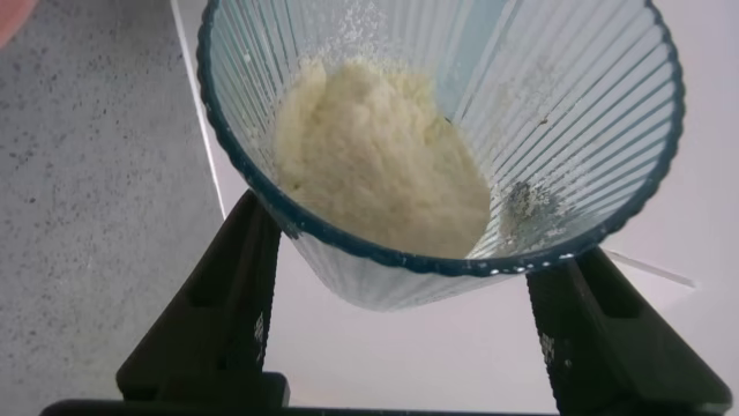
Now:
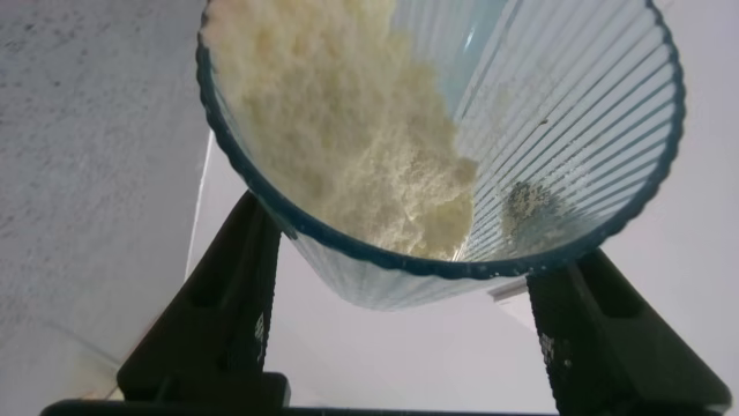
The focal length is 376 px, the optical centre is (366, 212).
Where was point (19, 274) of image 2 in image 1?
[63, 383]
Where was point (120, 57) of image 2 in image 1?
[91, 159]
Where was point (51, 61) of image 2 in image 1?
[18, 182]
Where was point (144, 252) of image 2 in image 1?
hidden
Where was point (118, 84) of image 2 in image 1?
[99, 185]
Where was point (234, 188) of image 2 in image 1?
hidden
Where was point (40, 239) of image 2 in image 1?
[73, 345]
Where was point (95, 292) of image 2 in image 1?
hidden
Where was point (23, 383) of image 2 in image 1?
out of view
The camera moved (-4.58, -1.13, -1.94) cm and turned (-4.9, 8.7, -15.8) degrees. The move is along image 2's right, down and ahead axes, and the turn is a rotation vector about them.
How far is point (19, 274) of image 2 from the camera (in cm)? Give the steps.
Match in image 1: (63, 383)
Lens distortion: small
Corrected for the turn = (63, 383) rotated by (4.9, -8.7, 15.8) degrees = (-72, 262)
Parallax in x = -72 - 19 = -91 px
Pixels from centre = -72 - 366 = -438 px
Depth = (focal length * move right - pixels from centre * move ahead) / parallax = (376 * (-4.58) - (-438) * (-1.94)) / (-91) = (-1722.08 - 849.72) / (-91) = -2571.8 / (-91) = 28.3 cm
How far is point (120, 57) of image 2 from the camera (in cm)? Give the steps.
Match in image 1: (91, 159)
Lens distortion: small
Corrected for the turn = (91, 159) rotated by (4.9, -8.7, 15.8) degrees = (18, 22)
Parallax in x = 18 - 120 = -102 px
Pixels from centre = 18 - 366 = -348 px
Depth = (focal length * move right - pixels from centre * move ahead) / parallax = (376 * (-4.58) - (-348) * (-1.94)) / (-102) = (-1722.08 - 675.12) / (-102) = -2397.2 / (-102) = 23.5 cm
